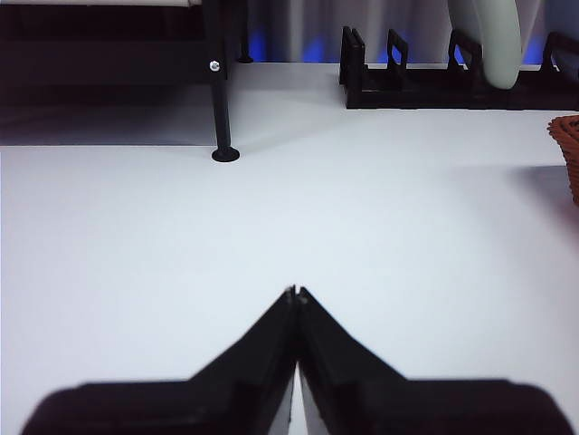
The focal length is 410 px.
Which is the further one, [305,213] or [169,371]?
[305,213]

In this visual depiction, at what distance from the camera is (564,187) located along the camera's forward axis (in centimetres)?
39.1

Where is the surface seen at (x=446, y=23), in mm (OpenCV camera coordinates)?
(255, -331, 703)

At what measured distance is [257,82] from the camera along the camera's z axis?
2.088ft

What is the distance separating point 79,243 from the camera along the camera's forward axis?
317 millimetres

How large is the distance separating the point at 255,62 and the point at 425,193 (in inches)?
19.52

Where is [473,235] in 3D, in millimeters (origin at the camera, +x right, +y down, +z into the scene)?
(141, 14, 328)

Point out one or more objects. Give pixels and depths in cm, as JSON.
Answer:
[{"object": "table", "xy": [137, 255], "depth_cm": 30.5}]

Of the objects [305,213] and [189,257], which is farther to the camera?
[305,213]

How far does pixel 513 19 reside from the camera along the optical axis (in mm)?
468

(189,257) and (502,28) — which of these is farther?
(502,28)

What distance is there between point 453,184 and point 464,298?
15.2cm

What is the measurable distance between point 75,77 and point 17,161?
0.128 meters

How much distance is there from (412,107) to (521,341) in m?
0.381

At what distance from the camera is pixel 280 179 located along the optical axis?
0.398 metres

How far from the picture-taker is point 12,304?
265mm

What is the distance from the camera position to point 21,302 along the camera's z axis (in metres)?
0.267

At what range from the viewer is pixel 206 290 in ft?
0.909
